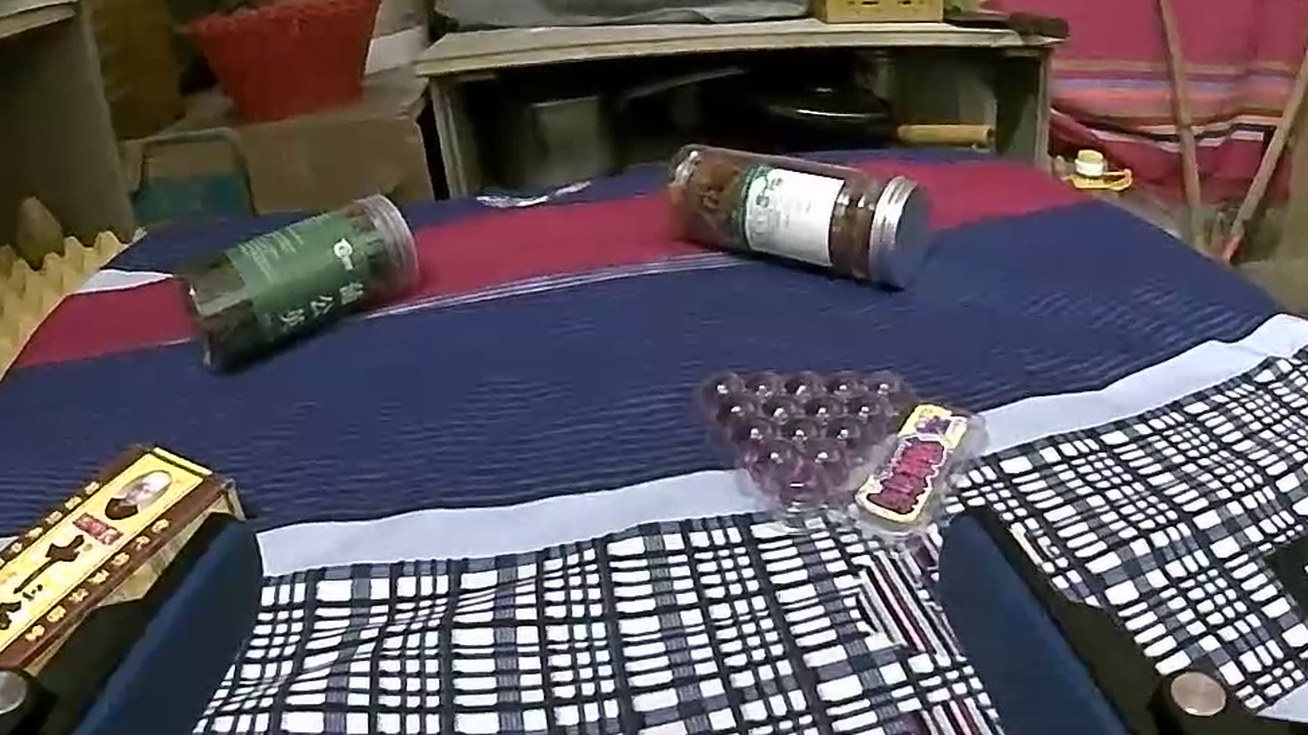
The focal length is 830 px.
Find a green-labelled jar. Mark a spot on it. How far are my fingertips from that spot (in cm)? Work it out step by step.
Where the fingertips would meet: at (593, 506), depth ≈ 13.1 cm
Green-labelled jar: at (301, 294), depth ≈ 41.9 cm
Forward = object depth − fingertip depth = 41.9 − 13.1 = 28.8 cm
Right of the fingertips ≈ -15.4 cm
Down from the fingertips ≈ -3.2 cm
Total distance = √(forward² + right² + down²) = √(28.8² + (-15.4)² + (-3.2)²) = 32.8 cm
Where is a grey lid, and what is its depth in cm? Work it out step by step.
Pixel: (900, 233)
Opposite edges: (894, 285), (903, 176)
Span in pixels = √((903 − 894)² + (285 − 176)²) = 109 px
Real span ≈ 5.6 cm
Depth = focal length × real span / span in pixels = 830 × 5.6 / 109 = 42.6 cm
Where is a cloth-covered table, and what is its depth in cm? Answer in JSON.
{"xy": [596, 724], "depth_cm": 20.7}
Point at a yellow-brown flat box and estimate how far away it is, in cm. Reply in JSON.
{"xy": [86, 556], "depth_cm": 24.6}
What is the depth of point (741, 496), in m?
0.29
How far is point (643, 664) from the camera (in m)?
0.23
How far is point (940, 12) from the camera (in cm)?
91.1
